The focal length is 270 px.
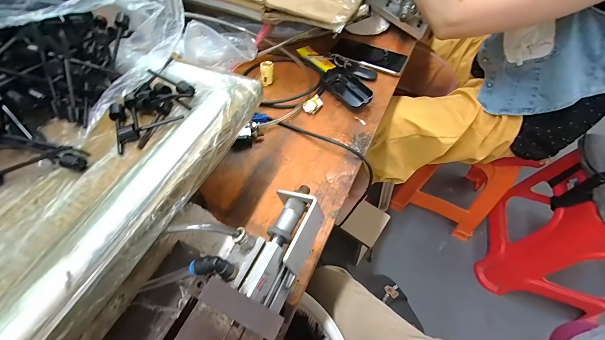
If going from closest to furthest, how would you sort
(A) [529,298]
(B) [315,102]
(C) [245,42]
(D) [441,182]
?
(B) [315,102] < (C) [245,42] < (A) [529,298] < (D) [441,182]

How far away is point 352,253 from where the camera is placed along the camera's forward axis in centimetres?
102.1

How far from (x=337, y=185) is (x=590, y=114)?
0.61 meters

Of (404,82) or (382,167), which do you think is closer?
(382,167)

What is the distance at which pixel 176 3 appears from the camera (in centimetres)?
30.4

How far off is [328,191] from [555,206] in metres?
0.81

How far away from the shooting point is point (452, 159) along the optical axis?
67.3 centimetres

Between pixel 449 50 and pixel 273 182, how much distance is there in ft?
2.69

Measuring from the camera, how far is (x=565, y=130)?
1.911 ft

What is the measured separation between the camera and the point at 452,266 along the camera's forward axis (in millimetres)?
1039

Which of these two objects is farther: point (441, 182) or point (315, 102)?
point (441, 182)

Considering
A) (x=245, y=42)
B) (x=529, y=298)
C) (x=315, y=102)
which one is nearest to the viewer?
(x=315, y=102)

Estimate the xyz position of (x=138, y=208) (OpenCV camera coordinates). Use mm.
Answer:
(-136, 32, 220)

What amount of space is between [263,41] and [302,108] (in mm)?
230

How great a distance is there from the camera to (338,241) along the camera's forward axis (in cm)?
103.2

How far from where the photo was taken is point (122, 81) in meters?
0.29

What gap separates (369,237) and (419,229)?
0.995ft

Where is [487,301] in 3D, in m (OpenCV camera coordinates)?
(0.678, 0.482, 0.974)

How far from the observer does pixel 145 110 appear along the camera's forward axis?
286mm

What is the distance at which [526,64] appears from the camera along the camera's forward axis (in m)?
0.56

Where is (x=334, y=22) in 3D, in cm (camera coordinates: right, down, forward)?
(5.5, -25.1, 45.2)

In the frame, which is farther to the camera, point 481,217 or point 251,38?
point 481,217

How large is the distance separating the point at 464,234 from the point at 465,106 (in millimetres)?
649
